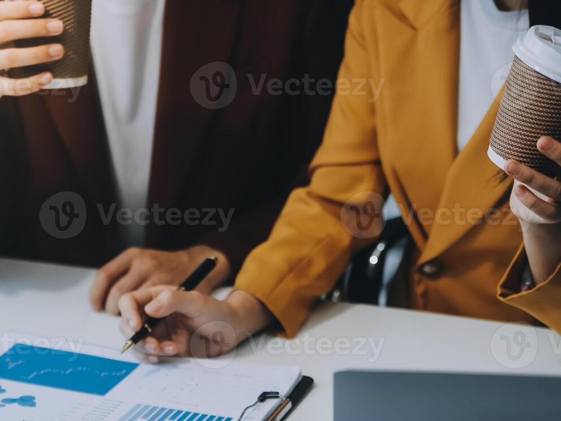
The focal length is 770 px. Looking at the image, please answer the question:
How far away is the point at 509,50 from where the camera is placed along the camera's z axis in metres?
1.26

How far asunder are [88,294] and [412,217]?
1.87 feet

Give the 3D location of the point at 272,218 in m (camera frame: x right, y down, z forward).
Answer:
(-0.02, 0.02, 1.51)

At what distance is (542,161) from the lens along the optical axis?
2.84ft

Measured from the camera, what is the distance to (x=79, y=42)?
3.55 ft

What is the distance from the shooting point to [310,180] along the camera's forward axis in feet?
4.86

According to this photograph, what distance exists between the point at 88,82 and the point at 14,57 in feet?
1.30

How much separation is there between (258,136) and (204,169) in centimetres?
13

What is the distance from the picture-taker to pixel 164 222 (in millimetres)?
1592

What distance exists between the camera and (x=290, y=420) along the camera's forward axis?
35.7 inches

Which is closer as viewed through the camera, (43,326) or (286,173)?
(43,326)

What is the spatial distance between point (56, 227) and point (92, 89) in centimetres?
32

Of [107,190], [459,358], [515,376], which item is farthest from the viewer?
[107,190]

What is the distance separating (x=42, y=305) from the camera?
1210mm

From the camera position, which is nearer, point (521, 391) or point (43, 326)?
point (521, 391)

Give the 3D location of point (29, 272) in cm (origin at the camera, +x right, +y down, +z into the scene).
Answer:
(-43, 11, 132)

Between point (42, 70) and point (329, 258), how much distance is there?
53 centimetres

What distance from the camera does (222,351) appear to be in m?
1.07

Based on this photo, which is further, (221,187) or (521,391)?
(221,187)

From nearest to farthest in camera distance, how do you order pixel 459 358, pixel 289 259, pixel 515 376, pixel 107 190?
pixel 515 376, pixel 459 358, pixel 289 259, pixel 107 190

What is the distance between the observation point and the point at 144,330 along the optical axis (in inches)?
41.3

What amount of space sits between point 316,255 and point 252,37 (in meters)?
0.48

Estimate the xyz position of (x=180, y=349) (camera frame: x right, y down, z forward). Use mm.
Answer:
(-137, 192, 1060)
